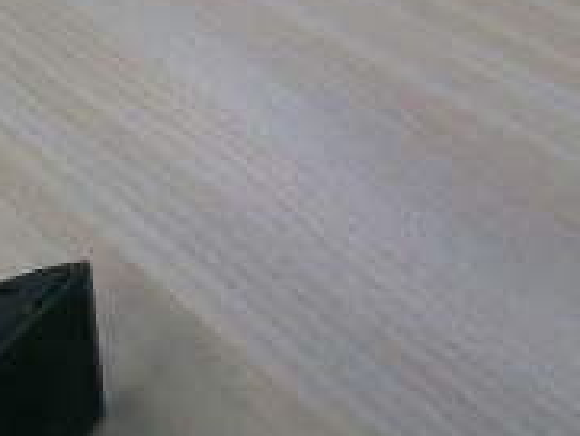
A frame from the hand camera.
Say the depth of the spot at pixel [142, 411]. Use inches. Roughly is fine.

roughly 4 in

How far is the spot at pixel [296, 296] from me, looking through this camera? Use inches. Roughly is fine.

roughly 4 in

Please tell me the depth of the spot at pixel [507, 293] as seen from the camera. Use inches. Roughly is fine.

roughly 4 in

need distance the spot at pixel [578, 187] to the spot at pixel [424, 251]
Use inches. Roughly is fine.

roughly 1 in

